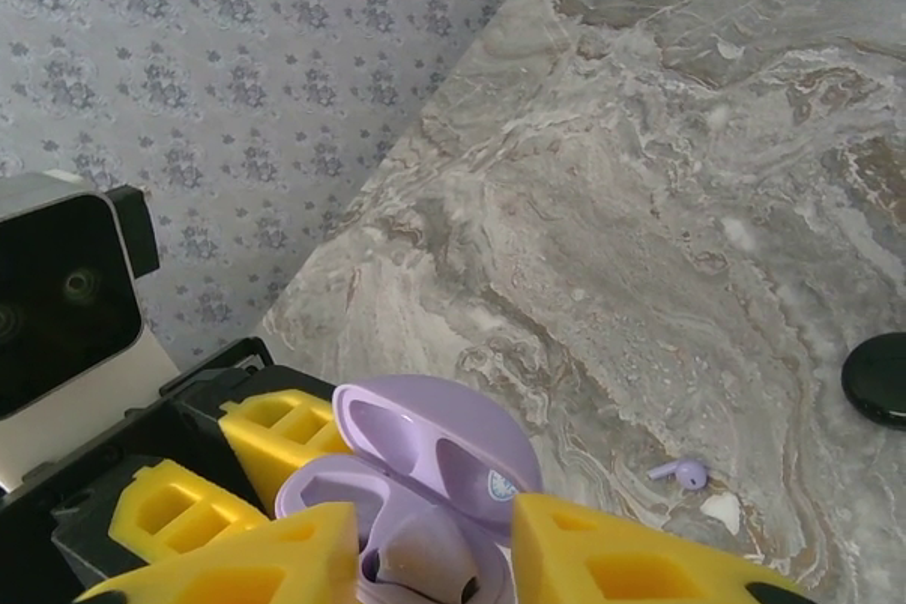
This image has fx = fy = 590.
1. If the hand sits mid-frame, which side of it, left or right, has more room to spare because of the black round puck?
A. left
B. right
A. left
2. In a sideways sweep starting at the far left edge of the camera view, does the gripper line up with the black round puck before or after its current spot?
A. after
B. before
A. after
